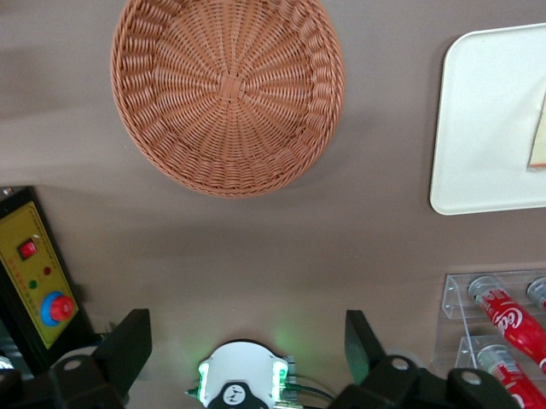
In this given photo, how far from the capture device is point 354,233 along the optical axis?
56.6 centimetres

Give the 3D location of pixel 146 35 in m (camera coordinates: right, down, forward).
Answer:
(-0.161, -0.217, 0.411)

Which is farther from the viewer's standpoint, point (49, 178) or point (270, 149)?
point (49, 178)

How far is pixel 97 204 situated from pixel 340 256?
42.4 cm

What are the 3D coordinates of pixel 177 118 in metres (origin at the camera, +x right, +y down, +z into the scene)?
(-0.140, -0.131, 0.473)

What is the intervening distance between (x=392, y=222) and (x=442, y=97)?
206mm

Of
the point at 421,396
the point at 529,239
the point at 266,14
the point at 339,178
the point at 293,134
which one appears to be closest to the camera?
the point at 421,396

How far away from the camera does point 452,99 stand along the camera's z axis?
0.47 meters

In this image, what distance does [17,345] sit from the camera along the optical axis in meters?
0.51

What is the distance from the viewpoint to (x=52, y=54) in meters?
0.45

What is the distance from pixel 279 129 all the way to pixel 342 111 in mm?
95

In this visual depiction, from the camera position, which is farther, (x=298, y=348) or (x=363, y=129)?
(x=298, y=348)

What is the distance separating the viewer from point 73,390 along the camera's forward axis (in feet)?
0.30

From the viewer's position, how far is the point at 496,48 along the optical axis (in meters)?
0.44

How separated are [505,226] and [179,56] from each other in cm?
57.7

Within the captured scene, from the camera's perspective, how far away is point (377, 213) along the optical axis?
1.801 ft

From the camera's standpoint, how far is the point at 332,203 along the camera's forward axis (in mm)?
542

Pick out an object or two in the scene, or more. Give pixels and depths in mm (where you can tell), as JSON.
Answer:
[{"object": "tray", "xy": [486, 119], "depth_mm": 478}, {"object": "sandwich", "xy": [539, 135]}]
